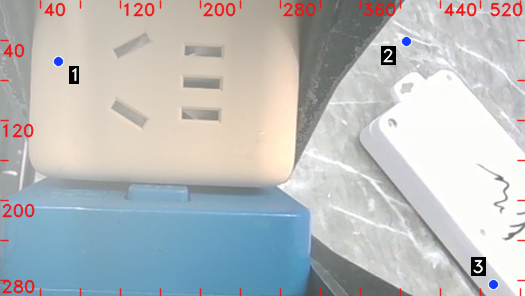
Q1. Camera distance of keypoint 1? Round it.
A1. 10cm

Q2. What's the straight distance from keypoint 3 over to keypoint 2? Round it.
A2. 18cm

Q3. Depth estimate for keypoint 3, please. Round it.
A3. 34cm

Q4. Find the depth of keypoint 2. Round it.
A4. 41cm

